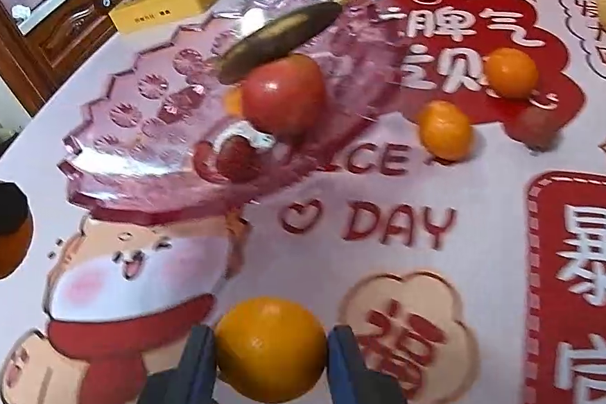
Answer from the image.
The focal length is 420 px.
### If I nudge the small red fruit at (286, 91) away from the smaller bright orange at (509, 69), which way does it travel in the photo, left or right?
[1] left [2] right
1

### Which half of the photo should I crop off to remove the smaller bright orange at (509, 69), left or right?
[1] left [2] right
2

